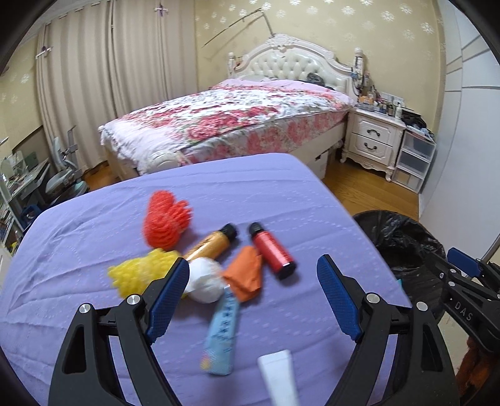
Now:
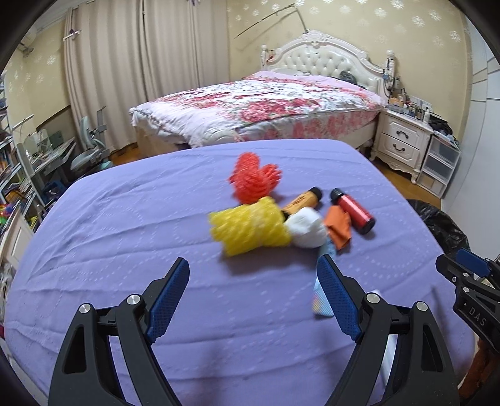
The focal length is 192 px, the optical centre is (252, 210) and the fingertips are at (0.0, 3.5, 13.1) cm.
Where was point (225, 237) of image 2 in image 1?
[121, 291]
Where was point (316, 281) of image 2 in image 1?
[208, 338]
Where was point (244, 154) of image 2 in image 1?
[155, 194]
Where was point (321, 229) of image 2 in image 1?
[208, 286]
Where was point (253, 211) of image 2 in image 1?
[141, 266]
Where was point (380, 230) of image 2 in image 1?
[307, 271]
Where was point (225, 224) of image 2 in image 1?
[118, 280]
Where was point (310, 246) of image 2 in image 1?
[204, 301]
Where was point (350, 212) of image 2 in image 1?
[264, 255]
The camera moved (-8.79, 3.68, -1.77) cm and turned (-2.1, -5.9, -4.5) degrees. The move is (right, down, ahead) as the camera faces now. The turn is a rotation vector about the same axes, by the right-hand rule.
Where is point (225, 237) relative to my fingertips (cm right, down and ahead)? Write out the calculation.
In image 1: (121, 291)
Lens distortion: too large to triangulate
Depth ≈ 16.8 cm
Right of the camera = (x − centre x) × depth / focal length = (225 − 252) × 16.8 / 192 = -2.4 cm
Down from the camera = (y − centre y) × depth / focal length = (237 − 210) × 16.8 / 192 = 2.4 cm
From the fingertips = (right, down, depth) − fingertips = (-2.4, 2.4, 16.8) − (0.0, 3.5, 13.1) = (-2.4, -1.1, 3.7) cm
If I closed now, would that point be between the fingertips? no
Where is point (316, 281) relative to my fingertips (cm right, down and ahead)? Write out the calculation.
In image 1: (208, 338)
Lens distortion: too large to triangulate
Depth ≈ 15.7 cm
Right of the camera ≈ 5.7 cm
Down from the camera ≈ 6.4 cm
From the fingertips = (right, down, depth) − fingertips = (5.7, 6.4, 15.7) − (0.0, 3.5, 13.1) = (5.7, 2.9, 2.6) cm
If I closed now, would that point be between the fingertips? no
